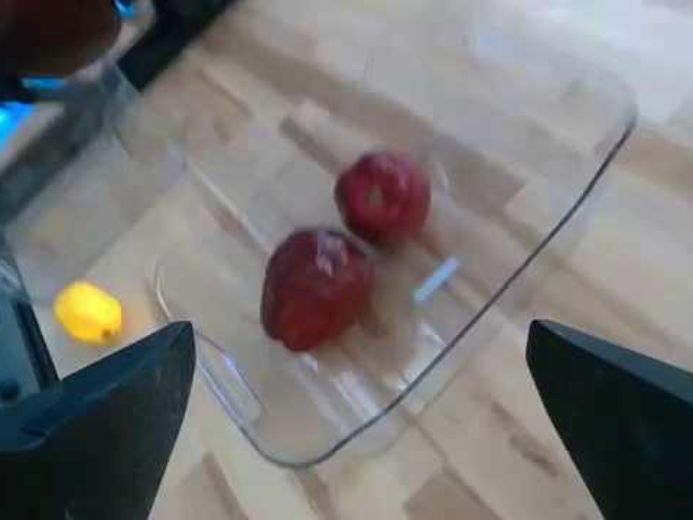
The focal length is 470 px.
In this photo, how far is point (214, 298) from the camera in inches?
16.00

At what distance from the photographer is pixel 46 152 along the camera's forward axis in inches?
22.99

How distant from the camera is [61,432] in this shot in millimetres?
59

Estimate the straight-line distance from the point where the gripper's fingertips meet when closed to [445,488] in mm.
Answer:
220

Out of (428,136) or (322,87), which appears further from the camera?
(322,87)

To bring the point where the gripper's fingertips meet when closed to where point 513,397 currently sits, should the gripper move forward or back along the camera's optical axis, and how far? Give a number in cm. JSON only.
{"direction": "forward", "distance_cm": 18.4}

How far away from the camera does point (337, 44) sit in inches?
19.03

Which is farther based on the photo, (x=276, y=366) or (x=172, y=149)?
(x=172, y=149)

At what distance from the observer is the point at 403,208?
313mm

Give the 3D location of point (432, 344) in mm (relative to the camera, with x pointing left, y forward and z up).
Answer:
(-59, 324, -58)

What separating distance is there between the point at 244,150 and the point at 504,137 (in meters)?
0.25

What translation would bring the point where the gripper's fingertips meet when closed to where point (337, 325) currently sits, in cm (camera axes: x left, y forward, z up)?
(1.2, 19.7, -2.4)

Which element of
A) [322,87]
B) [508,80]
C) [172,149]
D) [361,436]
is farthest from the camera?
[172,149]

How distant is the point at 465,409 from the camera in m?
0.30

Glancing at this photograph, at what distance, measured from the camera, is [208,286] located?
414 mm

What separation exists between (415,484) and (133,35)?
0.64 m

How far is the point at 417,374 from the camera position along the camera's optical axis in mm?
320

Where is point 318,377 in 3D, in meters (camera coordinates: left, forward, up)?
(0.021, 0.344, -0.087)

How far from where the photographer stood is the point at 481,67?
15.96 inches

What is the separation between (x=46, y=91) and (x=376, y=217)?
0.44 m

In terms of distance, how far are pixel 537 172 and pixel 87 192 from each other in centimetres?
48.2

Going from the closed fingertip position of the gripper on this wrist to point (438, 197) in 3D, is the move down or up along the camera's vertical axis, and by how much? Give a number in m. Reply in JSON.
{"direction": "up", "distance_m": 0.068}

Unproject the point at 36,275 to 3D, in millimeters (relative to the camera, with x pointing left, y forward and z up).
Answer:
(348, 509, -17)

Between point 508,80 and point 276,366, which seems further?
point 508,80

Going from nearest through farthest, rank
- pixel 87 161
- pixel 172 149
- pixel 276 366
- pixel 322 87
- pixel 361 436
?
pixel 361 436
pixel 276 366
pixel 322 87
pixel 172 149
pixel 87 161

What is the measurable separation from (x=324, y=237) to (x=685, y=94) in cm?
27.1

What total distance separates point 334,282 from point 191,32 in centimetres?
45.1
